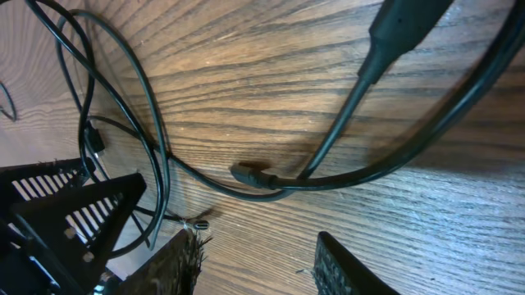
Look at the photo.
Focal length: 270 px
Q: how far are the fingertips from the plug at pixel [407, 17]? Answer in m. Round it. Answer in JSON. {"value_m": 0.08}
